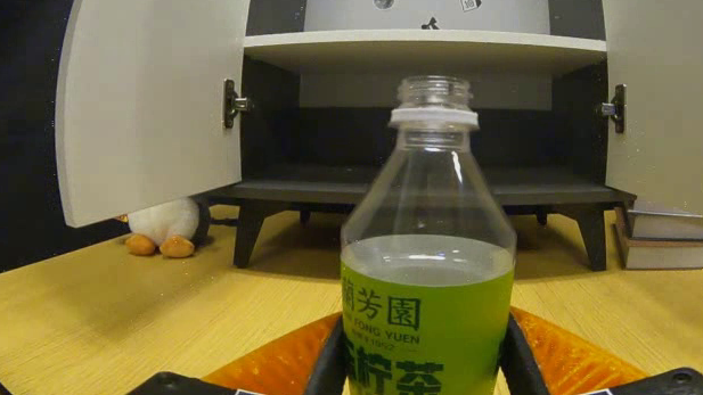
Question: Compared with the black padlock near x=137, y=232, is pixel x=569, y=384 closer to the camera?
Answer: black padlock not found

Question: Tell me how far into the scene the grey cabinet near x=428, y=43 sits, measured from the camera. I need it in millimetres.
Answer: 366 millimeters

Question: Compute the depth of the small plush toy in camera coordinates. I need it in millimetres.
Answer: 464 millimeters

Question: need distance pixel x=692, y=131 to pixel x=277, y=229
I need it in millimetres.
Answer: 580 millimeters

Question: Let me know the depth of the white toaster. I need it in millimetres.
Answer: not in the image

